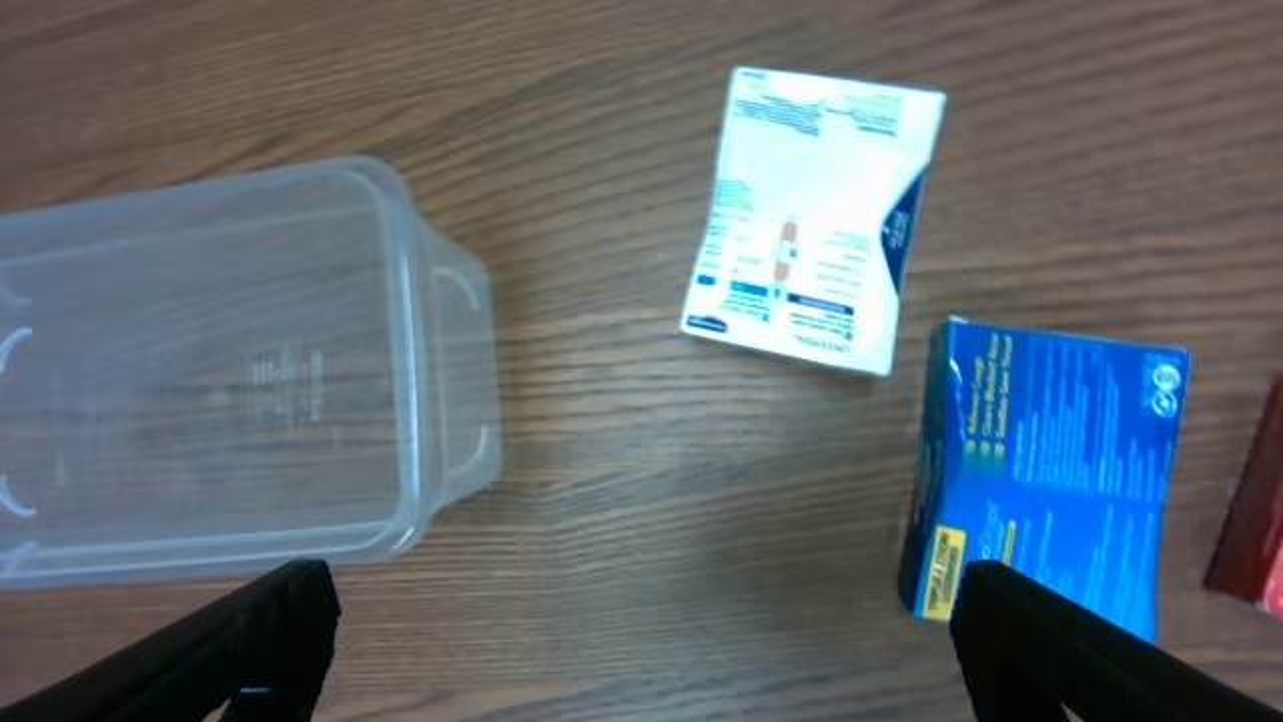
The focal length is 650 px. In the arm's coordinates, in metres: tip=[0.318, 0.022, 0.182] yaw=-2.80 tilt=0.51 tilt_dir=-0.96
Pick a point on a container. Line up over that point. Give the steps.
Container: pixel (251, 394)
Where the gripper would land: (703, 464)
Gap right in the image ≈ -0.228 m
Gap up in the image ≈ 0.030 m
Image right, in the arm's axes = (cos(yaw), sin(yaw)) = (cos(-2.80), sin(-2.80)) = (-0.942, -0.335)
Image up, in the arm's axes = (-sin(yaw), cos(yaw)) = (0.335, -0.942)
Move = gap right × image right + gap up × image up = -0.228 × (-0.942, -0.335) + 0.030 × (0.335, -0.942) = (0.225, 0.048) m
New position = tip + move = (0.318, 0.022) + (0.225, 0.048) = (0.543, 0.070) m
Distance to move = √(0.225² + 0.048²) = 0.230 m
Lined up to begin with (within 0.02 m)? 0.230 ≥ 0.02, so no
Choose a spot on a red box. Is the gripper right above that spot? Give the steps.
Red box: pixel (1245, 574)
Where the gripper would land: (703, 464)
Gap right in the image ≈ 0.196 m
Gap up in the image ≈ -0.034 m
Image right, in the arm's axes = (cos(yaw), sin(yaw)) = (cos(-2.80), sin(-2.80)) = (-0.942, -0.335)
Image up, in the arm's axes = (-sin(yaw), cos(yaw)) = (0.335, -0.942)
Move = gap right × image right + gap up × image up = 0.196 × (-0.942, -0.335) + (-0.034) × (0.335, -0.942) = (-0.196, -0.034) m
New position = tip + move = (0.318, 0.022) + (-0.196, -0.034) = (0.122, -0.012) m
Distance to move = √((-0.196)² + (-0.034)²) = 0.199 m
Lined up (within 0.02 m)? 0.199 ≥ 0.02, so no
